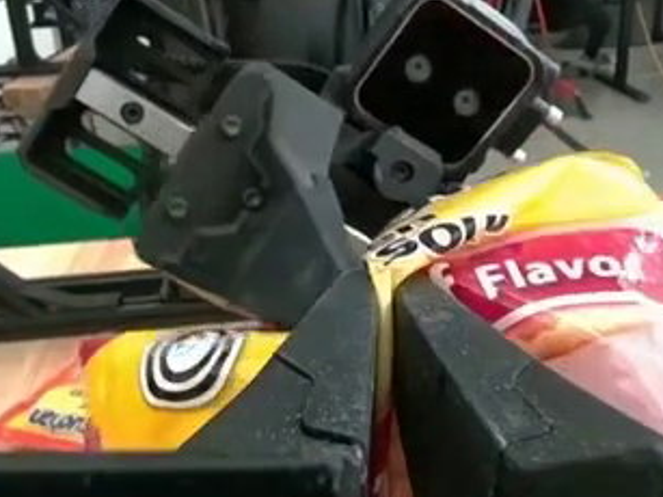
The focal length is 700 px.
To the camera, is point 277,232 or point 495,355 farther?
point 277,232

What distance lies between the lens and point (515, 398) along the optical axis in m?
0.068

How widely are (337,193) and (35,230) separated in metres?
1.482

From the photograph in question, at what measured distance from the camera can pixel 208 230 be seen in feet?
0.560

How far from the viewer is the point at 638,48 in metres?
4.704

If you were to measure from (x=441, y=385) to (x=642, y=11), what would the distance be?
5135 mm

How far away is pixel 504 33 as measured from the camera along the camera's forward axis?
0.203 metres

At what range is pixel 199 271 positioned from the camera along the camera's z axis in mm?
165

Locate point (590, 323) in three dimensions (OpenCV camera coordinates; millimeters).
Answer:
(36, 10, 99)

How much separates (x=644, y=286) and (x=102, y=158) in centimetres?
14.7

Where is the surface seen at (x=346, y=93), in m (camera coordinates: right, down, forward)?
(0.005, -0.048, 0.214)

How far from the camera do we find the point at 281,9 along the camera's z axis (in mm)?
250

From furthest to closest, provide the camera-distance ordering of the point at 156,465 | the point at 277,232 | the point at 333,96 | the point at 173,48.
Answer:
the point at 333,96 > the point at 173,48 > the point at 277,232 > the point at 156,465

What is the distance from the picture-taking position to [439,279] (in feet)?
0.341

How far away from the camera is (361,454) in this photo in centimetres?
6.2

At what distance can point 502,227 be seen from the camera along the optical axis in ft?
0.359

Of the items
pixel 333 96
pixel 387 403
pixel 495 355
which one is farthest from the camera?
pixel 333 96

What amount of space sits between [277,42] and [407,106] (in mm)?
67

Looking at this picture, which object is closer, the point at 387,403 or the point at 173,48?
the point at 387,403

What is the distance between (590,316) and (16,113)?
1761 millimetres

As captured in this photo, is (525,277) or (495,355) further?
(525,277)

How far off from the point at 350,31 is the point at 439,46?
6.1cm

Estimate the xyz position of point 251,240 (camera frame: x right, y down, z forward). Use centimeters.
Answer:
(-1.8, -0.2, 15.7)
